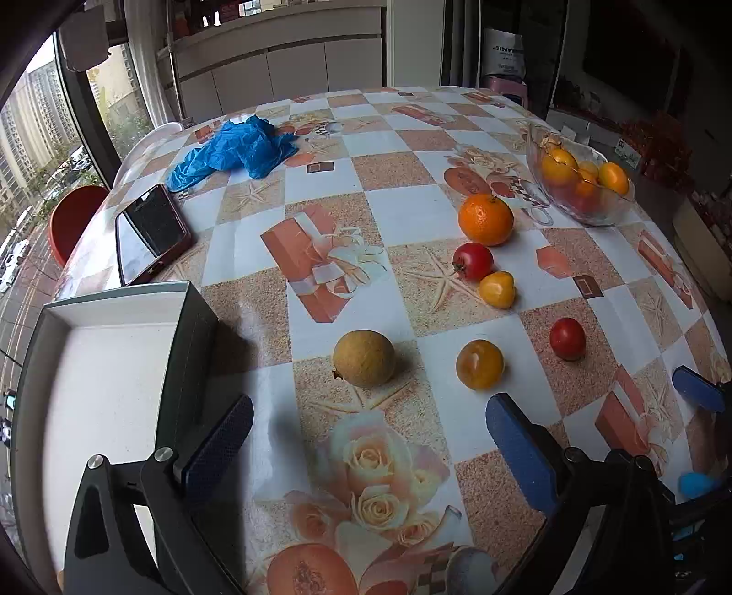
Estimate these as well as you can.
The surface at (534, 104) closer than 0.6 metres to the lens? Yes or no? No
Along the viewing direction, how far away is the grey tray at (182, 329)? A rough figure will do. 11 centimetres
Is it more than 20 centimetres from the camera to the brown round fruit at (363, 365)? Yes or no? No
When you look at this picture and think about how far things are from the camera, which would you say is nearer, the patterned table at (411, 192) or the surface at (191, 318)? The surface at (191, 318)
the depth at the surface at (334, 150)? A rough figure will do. 26 centimetres
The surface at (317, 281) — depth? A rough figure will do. 16 centimetres
